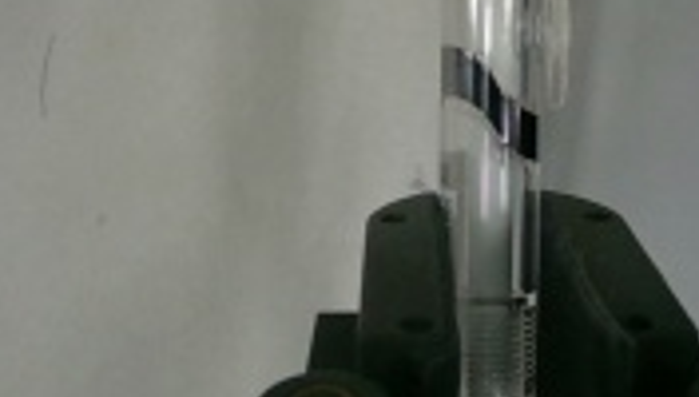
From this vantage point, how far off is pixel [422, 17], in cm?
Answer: 15cm
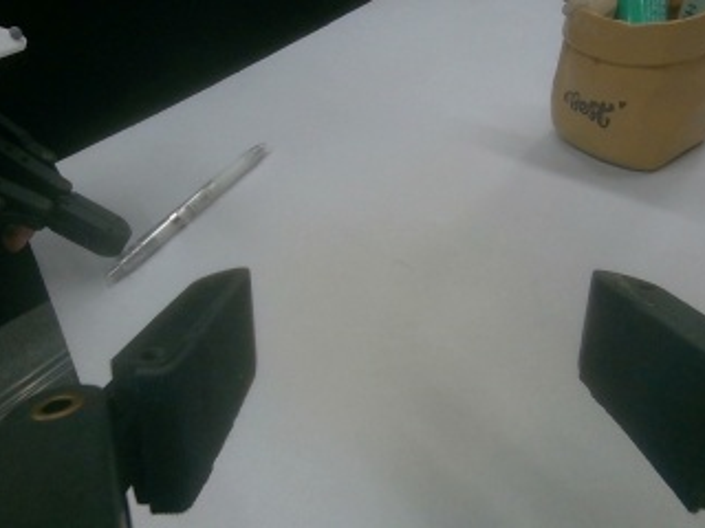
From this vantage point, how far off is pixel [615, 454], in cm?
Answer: 16cm
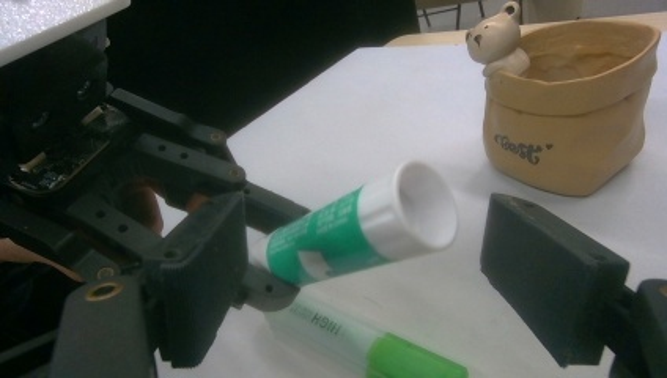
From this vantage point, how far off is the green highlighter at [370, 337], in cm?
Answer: 17cm
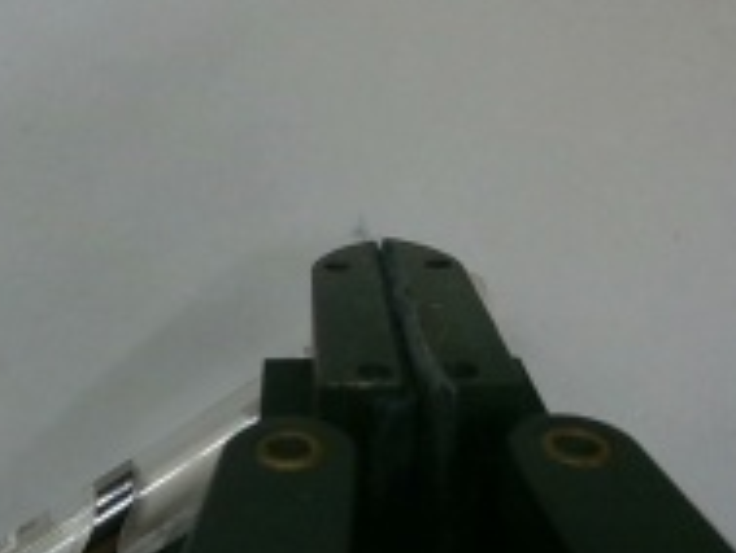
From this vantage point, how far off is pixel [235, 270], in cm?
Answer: 12cm
